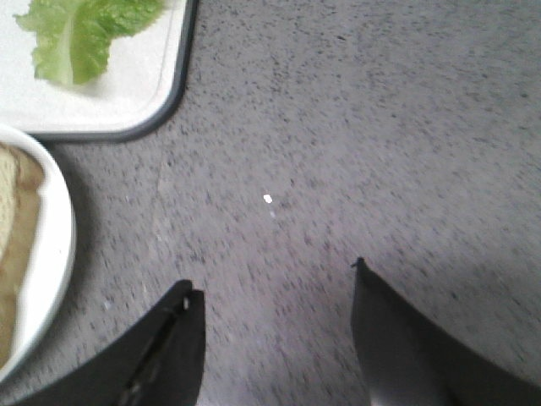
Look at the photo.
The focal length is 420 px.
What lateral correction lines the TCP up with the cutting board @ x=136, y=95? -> 9.8 centimetres left.
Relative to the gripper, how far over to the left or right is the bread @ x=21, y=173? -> 15.8 centimetres left.
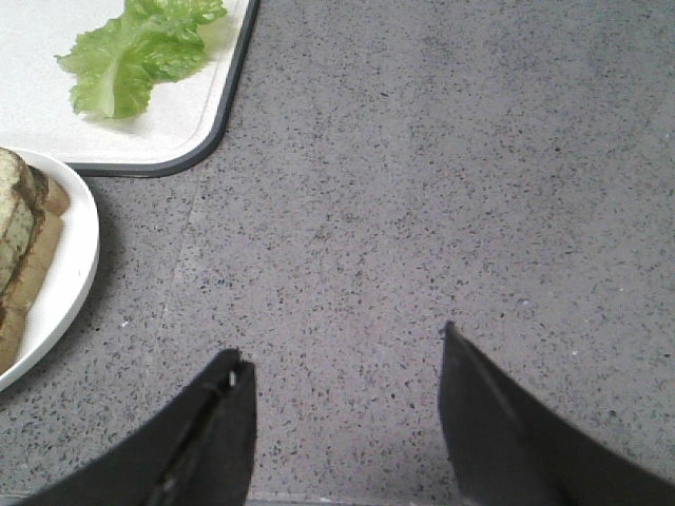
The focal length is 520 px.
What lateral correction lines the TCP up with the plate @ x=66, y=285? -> 15.8 centimetres left.
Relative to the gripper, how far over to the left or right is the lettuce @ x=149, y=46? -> 14.6 centimetres left.
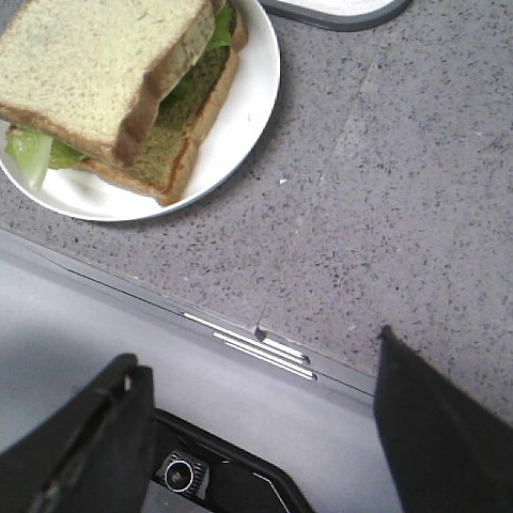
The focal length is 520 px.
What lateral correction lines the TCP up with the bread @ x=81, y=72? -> 9.1 centimetres left.
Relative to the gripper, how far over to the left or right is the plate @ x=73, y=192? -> 11.2 centimetres left.
